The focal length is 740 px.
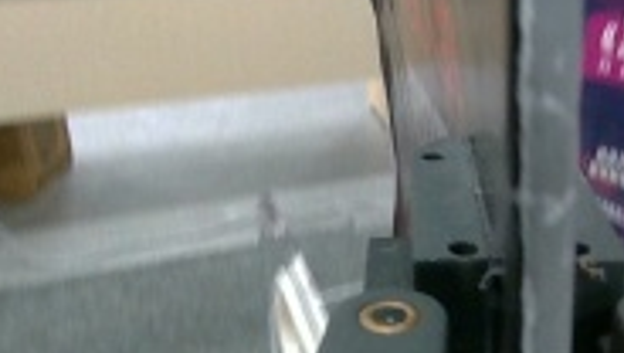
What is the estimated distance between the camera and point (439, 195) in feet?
0.314

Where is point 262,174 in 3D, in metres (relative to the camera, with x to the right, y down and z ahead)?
(-0.116, -0.006, 1.922)

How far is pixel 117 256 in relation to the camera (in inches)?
64.48

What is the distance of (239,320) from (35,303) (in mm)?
393

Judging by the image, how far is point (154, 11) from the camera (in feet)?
4.652

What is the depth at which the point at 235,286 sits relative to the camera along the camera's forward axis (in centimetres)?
153.3

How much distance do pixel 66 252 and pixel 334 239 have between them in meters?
0.562

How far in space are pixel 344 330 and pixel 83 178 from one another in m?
1.928

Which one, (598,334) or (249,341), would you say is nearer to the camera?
(598,334)

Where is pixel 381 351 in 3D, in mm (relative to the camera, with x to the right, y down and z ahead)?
(7, 16, 68)

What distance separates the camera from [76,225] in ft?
5.718

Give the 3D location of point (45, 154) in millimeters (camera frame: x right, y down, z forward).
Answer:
(-623, -55, 1871)

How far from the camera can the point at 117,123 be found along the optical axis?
2.177 metres

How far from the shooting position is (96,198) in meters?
1.835

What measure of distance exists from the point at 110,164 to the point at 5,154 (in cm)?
26.6

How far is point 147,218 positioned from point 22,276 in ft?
0.947

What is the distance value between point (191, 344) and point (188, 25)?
59.5cm

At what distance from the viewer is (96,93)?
147.7 cm

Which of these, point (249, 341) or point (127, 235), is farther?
point (127, 235)

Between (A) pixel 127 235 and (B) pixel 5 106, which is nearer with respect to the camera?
(B) pixel 5 106

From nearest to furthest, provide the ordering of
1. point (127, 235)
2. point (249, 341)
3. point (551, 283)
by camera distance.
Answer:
point (551, 283) → point (249, 341) → point (127, 235)

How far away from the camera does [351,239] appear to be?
1658 mm

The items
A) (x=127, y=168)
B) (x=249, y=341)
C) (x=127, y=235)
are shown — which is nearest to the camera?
(x=249, y=341)
